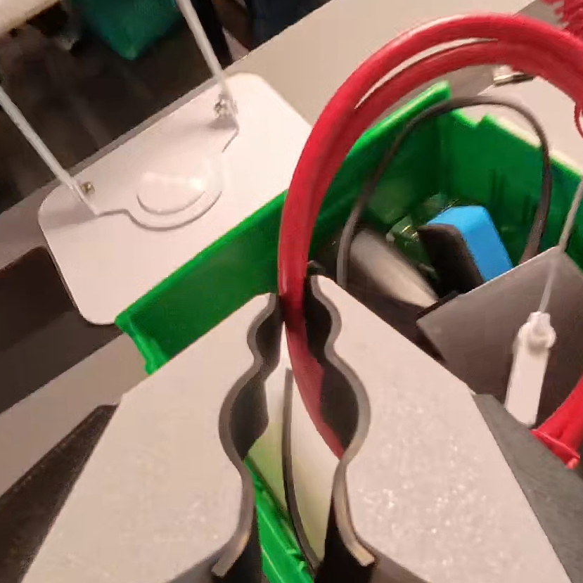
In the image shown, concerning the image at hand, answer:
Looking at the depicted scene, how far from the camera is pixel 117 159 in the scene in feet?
1.653

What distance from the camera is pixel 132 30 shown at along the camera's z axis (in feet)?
6.641

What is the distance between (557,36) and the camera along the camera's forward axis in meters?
0.148

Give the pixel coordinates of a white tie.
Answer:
(528, 364)

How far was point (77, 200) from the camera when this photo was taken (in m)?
0.492

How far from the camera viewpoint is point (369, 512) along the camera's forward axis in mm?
72

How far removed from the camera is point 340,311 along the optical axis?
11.8 centimetres
